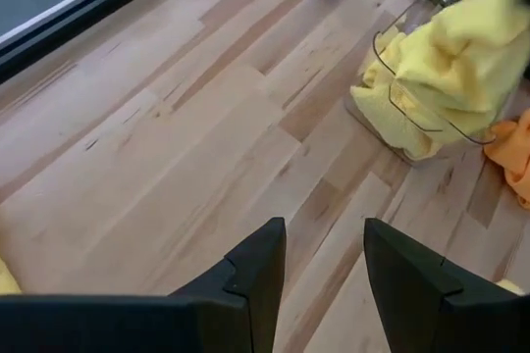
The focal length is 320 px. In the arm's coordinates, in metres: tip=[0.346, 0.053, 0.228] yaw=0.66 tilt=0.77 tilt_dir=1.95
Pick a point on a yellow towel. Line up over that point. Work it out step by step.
Yellow towel: at (457, 62)
Spot straight below the gripper: (250, 283)
Gap right in the picture ≈ 0.194 m
Gap up in the picture ≈ 0.221 m
Picture right, in the arm's axes = (cos(yaw), sin(yaw)) = (cos(0.66), sin(0.66)) = (0.790, 0.613)
Picture up, in the arm's axes = (-sin(yaw), cos(yaw)) = (-0.613, 0.790)
Move = gap right × picture right + gap up × picture up = 0.194 × (0.790, 0.613) + 0.221 × (-0.613, 0.790) = (0.018, 0.294) m
Goal = tip + move = (0.346, 0.053) + (0.018, 0.294) = (0.364, 0.347) m
Distance to move = √(0.018² + 0.294²) = 0.295 m
Lined up before the move (within 0.02 m)? 0.295 ≥ 0.02, so no
